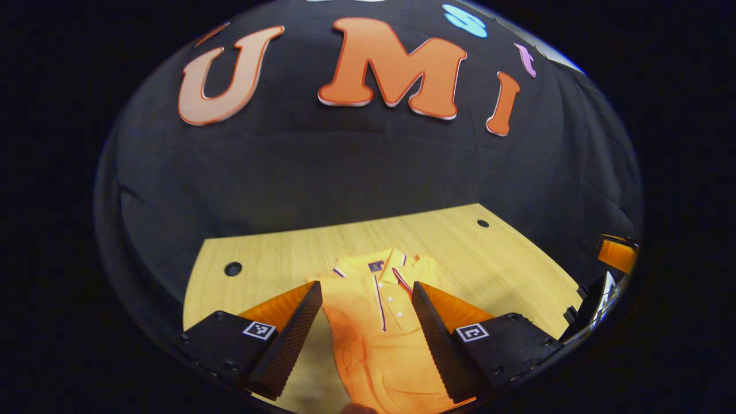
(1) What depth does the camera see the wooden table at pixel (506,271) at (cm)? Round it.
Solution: 38 cm
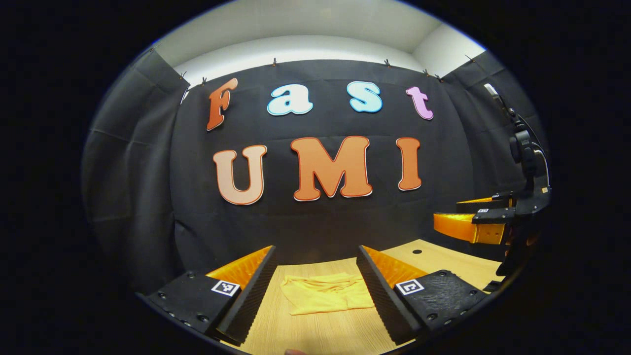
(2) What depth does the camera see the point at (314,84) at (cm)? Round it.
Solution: 65 cm
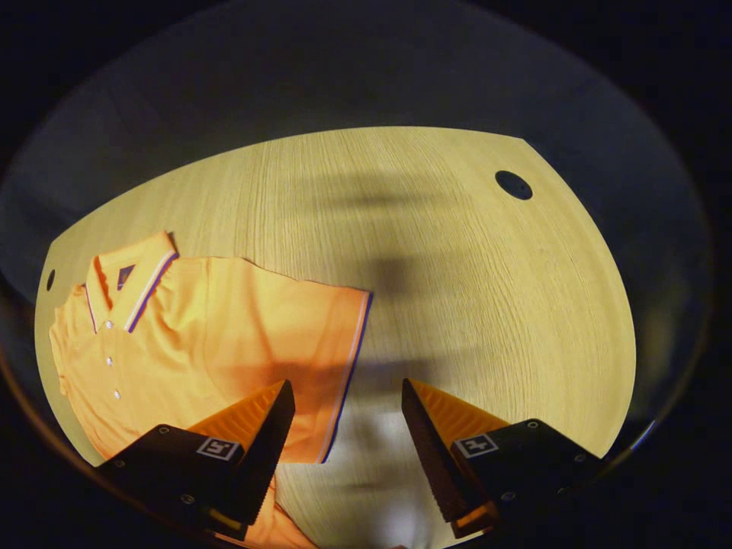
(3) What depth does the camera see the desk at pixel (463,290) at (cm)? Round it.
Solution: 19 cm
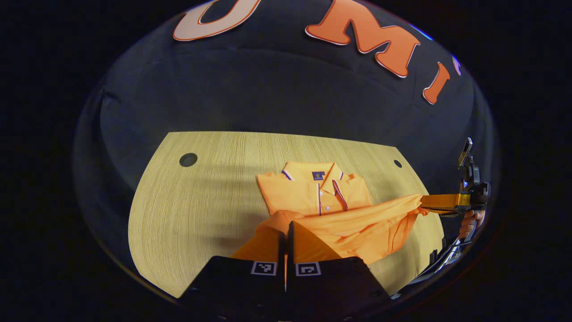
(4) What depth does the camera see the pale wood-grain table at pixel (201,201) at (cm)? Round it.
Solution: 28 cm
